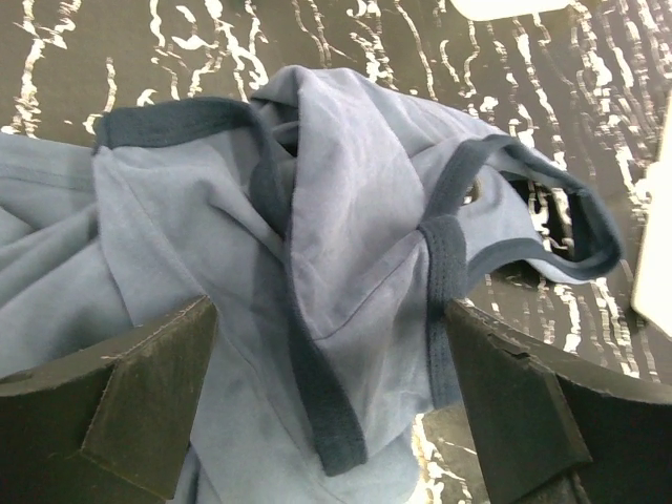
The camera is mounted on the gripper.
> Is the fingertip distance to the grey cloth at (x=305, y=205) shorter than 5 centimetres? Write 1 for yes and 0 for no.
1
